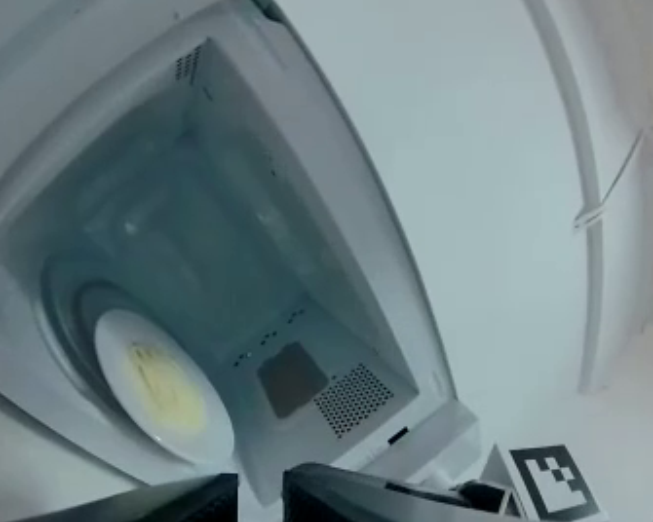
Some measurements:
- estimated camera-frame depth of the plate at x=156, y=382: 18.8 centimeters.
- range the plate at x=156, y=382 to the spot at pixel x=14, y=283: 12.7 centimeters.
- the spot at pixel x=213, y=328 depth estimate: 41.5 centimeters.
